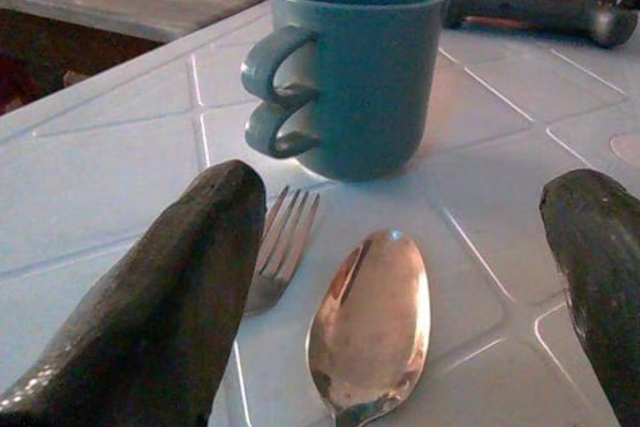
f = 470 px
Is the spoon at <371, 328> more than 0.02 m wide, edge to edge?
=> yes
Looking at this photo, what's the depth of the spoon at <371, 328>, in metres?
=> around 0.159 m
